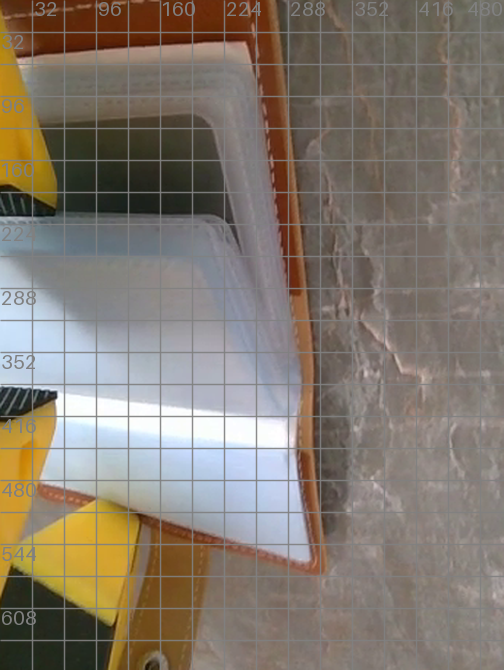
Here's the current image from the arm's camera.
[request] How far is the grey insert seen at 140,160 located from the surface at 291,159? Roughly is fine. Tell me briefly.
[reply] Straight line: 26 mm.
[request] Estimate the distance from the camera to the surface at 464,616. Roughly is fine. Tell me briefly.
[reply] 181 mm, roughly.
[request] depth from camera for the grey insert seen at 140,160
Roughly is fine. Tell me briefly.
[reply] It's roughly 87 mm from the lens.
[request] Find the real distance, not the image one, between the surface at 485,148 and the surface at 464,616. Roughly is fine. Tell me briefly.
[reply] Around 150 mm, point to point.
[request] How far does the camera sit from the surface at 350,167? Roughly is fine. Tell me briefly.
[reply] Roughly 96 mm from the viewpoint.
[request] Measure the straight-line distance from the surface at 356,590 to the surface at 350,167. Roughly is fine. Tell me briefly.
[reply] Approximately 146 mm.
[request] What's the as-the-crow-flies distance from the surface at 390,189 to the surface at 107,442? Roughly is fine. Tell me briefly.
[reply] Close to 95 mm.
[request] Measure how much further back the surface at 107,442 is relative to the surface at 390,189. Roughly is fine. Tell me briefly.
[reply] 52 mm more distance.
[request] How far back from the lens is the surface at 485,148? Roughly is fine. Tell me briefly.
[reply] 87 mm from the camera.
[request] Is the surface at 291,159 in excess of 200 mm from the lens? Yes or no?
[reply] no
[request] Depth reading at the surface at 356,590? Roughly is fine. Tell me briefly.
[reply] About 190 mm.
